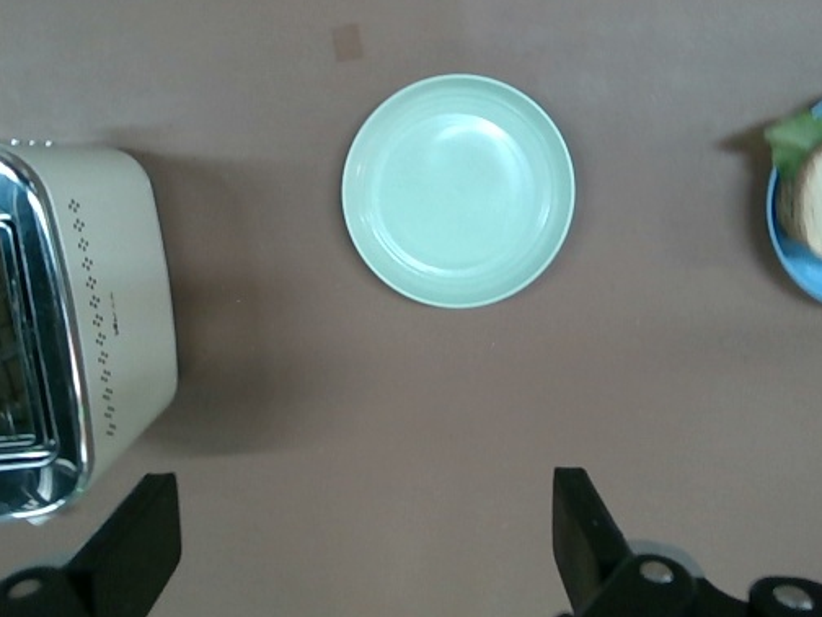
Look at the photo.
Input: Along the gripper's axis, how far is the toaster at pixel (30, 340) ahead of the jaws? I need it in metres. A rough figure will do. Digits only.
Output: 0.24
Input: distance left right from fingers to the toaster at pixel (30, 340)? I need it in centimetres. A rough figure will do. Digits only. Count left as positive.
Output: 23
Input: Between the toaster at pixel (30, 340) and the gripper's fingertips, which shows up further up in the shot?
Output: the toaster at pixel (30, 340)
